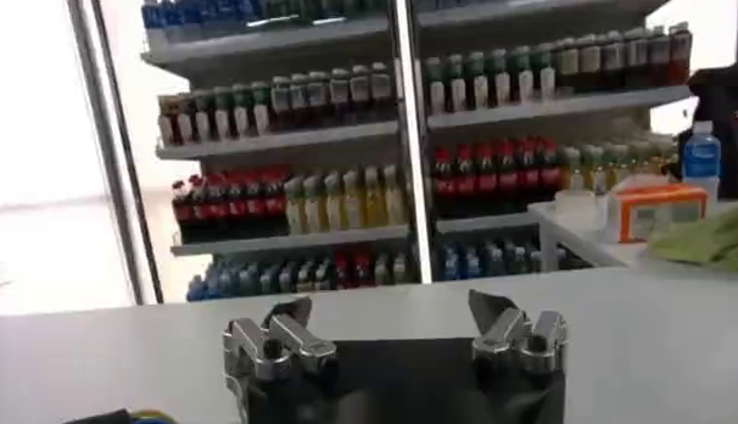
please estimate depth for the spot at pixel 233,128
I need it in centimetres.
148.8 centimetres
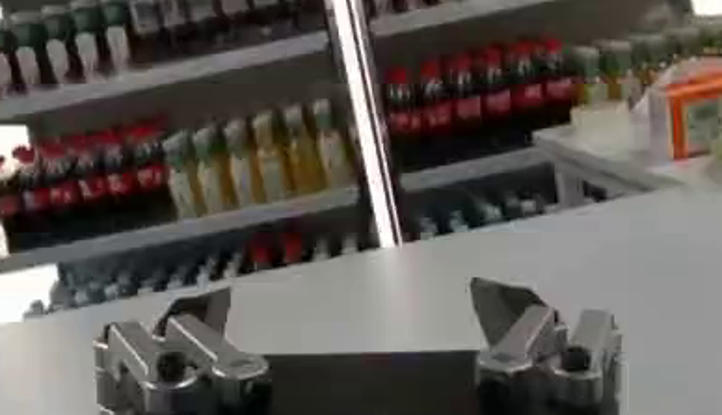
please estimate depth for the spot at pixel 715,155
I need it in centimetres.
71.6 centimetres
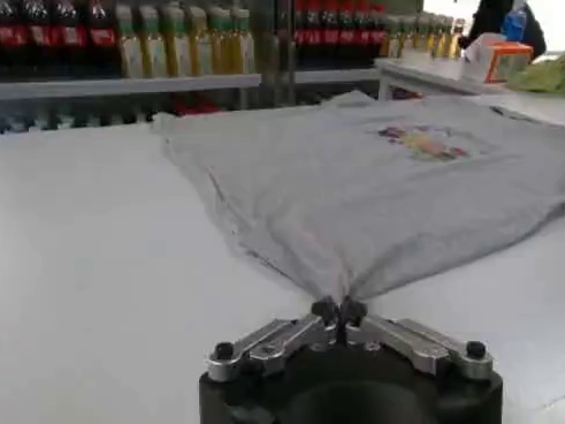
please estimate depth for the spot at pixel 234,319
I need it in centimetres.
22.3 centimetres
